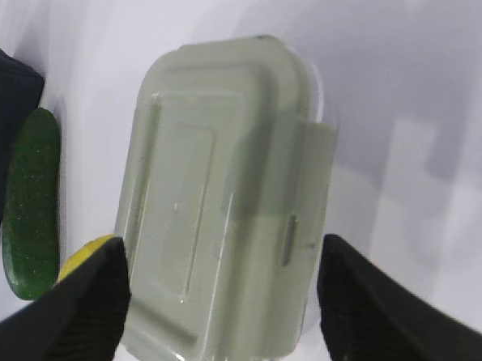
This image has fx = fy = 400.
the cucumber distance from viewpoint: 347 millimeters
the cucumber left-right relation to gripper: Left
